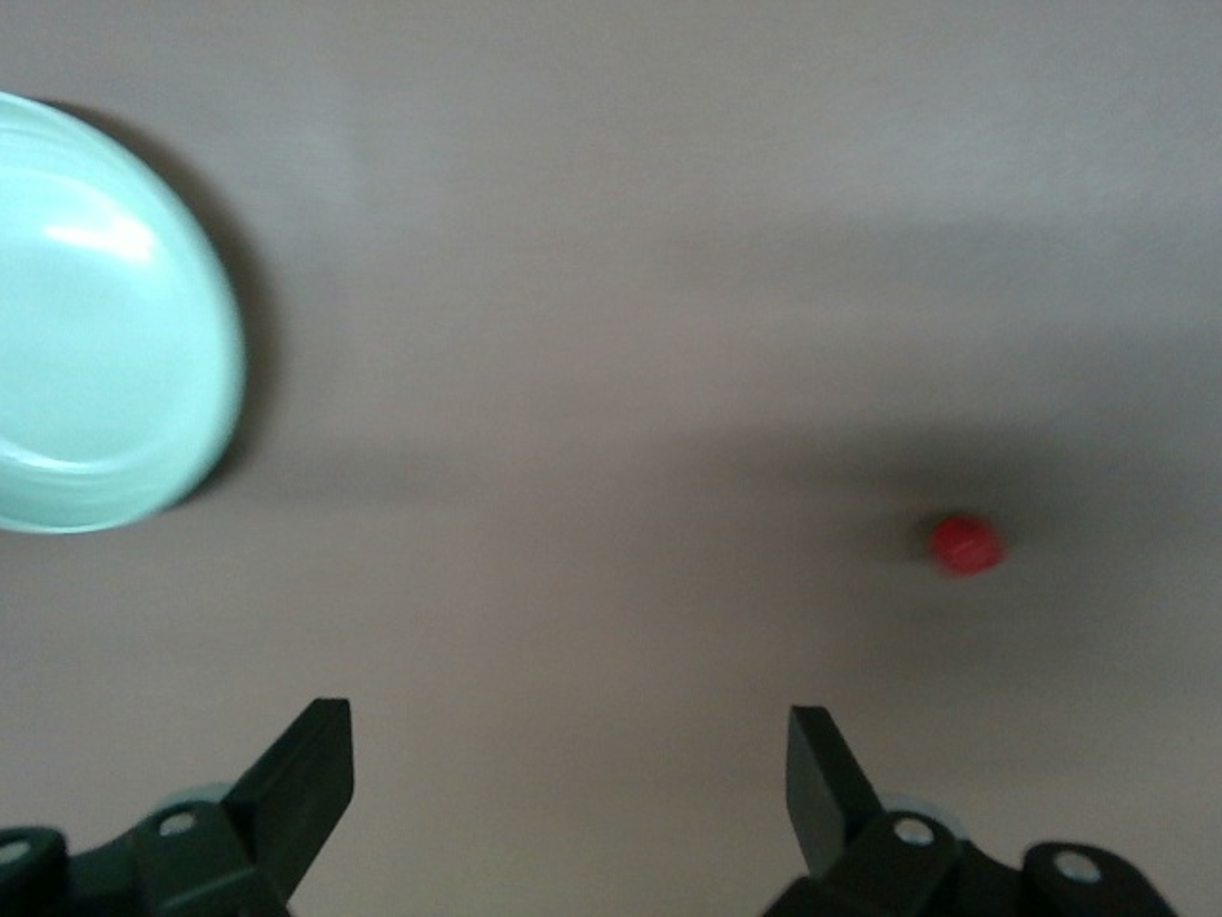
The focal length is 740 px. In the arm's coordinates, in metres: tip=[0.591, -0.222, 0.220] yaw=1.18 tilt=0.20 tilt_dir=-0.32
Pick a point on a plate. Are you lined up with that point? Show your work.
Plate: pixel (94, 325)
Spot straight below the gripper: (589, 461)
Error right in the image ≈ -0.233 m
Error up in the image ≈ 0.075 m
Image right, in the arm's axes = (cos(yaw), sin(yaw)) = (cos(1.18), sin(1.18)) = (0.381, 0.925)
Image up, in the arm's axes = (-sin(yaw), cos(yaw)) = (-0.925, 0.381)
Move = error right × image right + error up × image up = -0.233 × (0.381, 0.925) + 0.075 × (-0.925, 0.381) = (-0.158, -0.187) m
Goal = tip + move = (0.591, -0.222) + (-0.158, -0.187) = (0.433, -0.409) m
Length of the move = √((-0.158)² + (-0.187)²) = 0.245 m
Lined up (within 0.02 m)? 0.245 ≥ 0.02, so no
